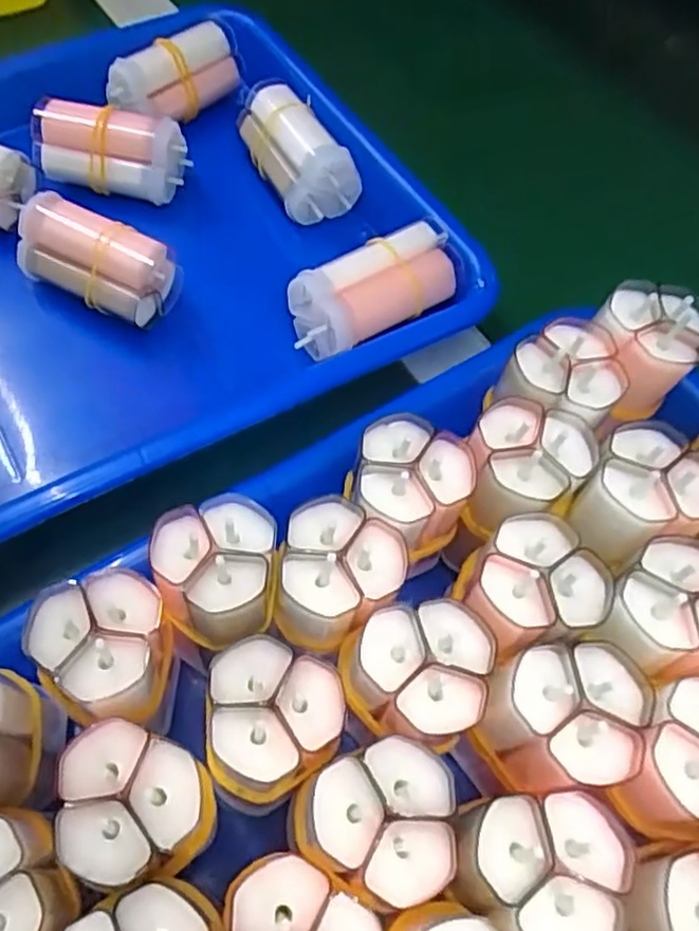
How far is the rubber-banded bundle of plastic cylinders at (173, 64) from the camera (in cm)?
36.5
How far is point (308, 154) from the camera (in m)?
0.328
